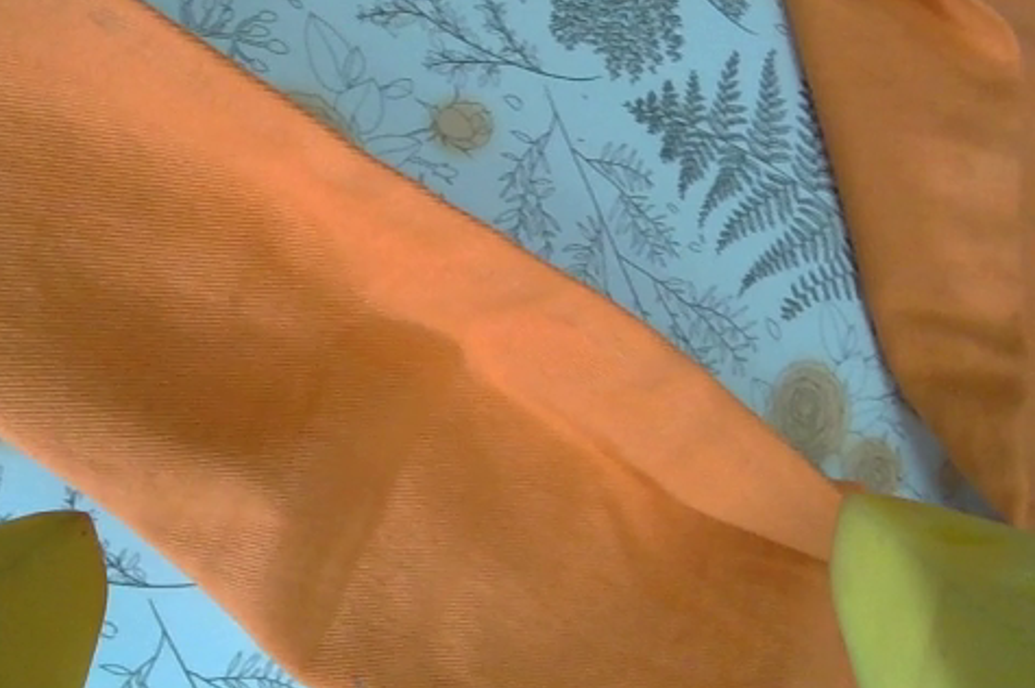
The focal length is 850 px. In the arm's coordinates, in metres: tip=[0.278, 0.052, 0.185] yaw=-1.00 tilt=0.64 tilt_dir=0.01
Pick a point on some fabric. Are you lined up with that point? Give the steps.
Fabric: pixel (968, 46)
Where the gripper would land if it went straight down: (255, 403)
Gap right in the picture ≈ 0.279 m
Gap up in the picture ≈ 0.125 m
Picture right, in the arm's axes = (cos(yaw), sin(yaw)) = (cos(-1.00), sin(-1.00)) = (0.540, -0.841)
Picture up, in the arm's axes = (-sin(yaw), cos(yaw)) = (0.841, 0.540)
Move = gap right × picture right + gap up × picture up = 0.279 × (0.540, -0.841) + 0.125 × (0.841, 0.540) = (0.256, -0.167) m
Target = tip + move = (0.278, 0.052) + (0.256, -0.167) = (0.534, -0.115) m
Length of the move = √(0.256² + (-0.167)²) = 0.306 m
Lined up (within 0.02 m)? 0.306 ≥ 0.02, so no
